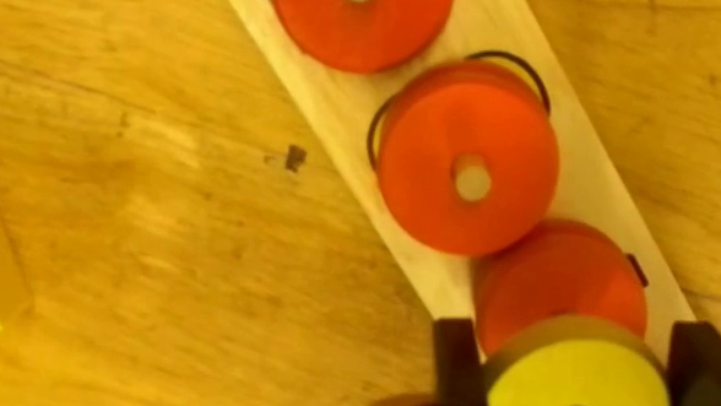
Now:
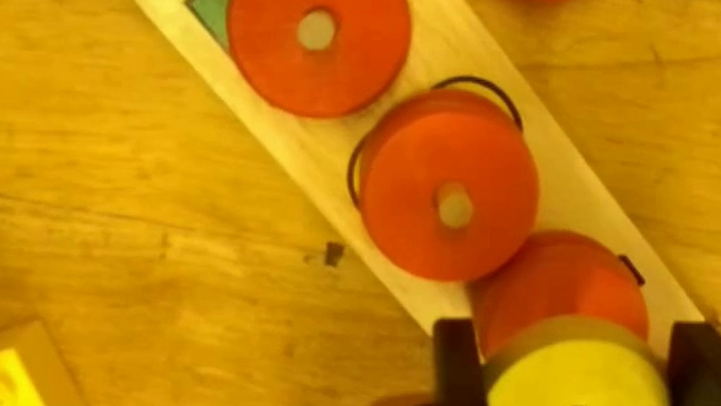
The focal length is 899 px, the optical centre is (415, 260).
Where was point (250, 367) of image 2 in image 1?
[196, 264]
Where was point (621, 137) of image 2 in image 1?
[603, 79]
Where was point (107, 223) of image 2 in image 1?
[66, 92]
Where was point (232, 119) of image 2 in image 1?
[207, 1]
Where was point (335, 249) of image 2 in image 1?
[296, 153]
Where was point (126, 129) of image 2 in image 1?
out of view
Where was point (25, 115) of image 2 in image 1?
out of view
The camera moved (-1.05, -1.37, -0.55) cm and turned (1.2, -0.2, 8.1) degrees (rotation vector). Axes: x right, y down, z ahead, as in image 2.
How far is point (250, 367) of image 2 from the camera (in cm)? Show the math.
Match in image 1: (196, 264)
Lens distortion: small
With the camera's turn undone = (196, 264) rotated by (-1.2, 0.2, -8.1) degrees = (203, 313)
Parallax in y = 313 − 367 = -54 px
Pixels from centre = 313 − 260 = 53 px
Depth = (focal length × move down − pixels from centre × move ahead) ÷ parallax = (899 × (-1.37) − 53 × (-0.55)) ÷ (-54) = (-1231.63 − (-29.15)) ÷ (-54) = -1202.48 ÷ (-54) = 22.3 cm
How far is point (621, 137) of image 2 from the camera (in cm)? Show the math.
Match in image 1: (603, 79)
Lens distortion: small
With the camera's turn undone = (603, 79) rotated by (-1.2, 0.2, -8.1) degrees = (579, 74)
Parallax in y = 74 − 137 = -63 px
Pixels from centre = 74 − 260 = -186 px
Depth = (focal length × move down − pixels from centre × move ahead) ÷ parallax = (899 × (-1.37) − (-186) × (-0.55)) ÷ (-63) = (-1231.63 − 102.3) ÷ (-63) = -1333.93 ÷ (-63) = 21.2 cm
